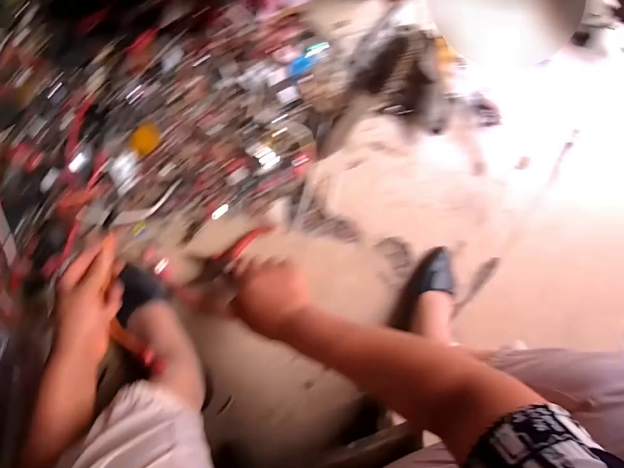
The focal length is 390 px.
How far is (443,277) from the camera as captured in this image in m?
0.60

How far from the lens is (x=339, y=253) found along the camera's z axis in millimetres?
583

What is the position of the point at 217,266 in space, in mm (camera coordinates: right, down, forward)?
(-129, 44, 522)

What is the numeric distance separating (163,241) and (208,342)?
166mm

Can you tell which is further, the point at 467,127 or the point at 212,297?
the point at 467,127

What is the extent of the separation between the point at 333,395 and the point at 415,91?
0.50 m

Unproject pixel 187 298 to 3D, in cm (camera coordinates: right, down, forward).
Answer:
(-17.4, 9.1, 52.3)

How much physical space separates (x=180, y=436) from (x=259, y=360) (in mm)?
313

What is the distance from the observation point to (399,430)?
498 millimetres

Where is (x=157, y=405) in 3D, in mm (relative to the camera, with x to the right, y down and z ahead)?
(-142, 161, 318)

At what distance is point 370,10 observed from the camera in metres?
0.55

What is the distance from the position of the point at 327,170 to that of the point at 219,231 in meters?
0.18

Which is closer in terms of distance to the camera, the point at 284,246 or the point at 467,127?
the point at 284,246

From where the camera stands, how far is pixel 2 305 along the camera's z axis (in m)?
0.43

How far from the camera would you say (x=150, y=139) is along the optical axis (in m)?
0.48

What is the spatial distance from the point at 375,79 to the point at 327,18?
0.12 m

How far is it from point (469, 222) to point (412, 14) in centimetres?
37.3

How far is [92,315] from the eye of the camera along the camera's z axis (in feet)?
1.13

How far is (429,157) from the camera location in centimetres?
60.6

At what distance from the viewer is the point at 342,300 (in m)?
0.58
